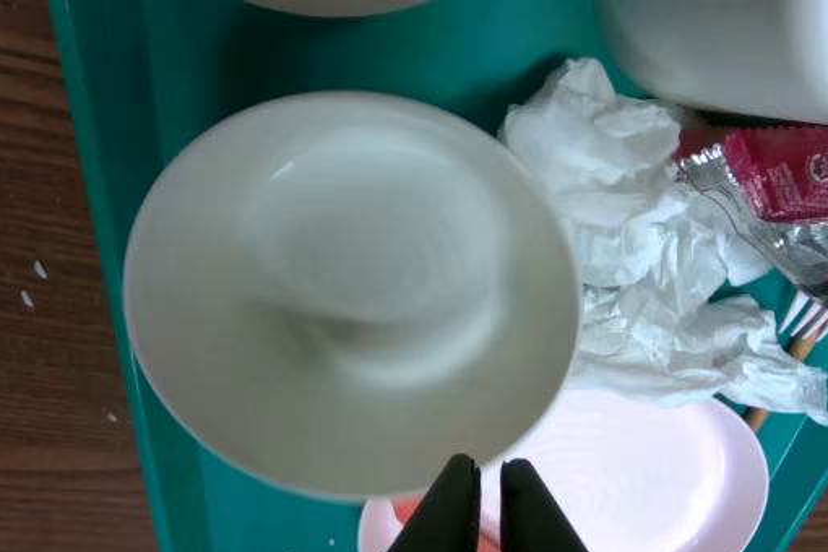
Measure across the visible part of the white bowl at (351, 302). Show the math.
Actual size ~ 12.0 cm
Opposite edges: (149, 379), (547, 208)
Size in the image = sqrt((547 - 149)**2 + (379 - 208)**2) = 433 px
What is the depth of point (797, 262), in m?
0.157
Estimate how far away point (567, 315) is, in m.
0.150
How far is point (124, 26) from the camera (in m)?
0.143
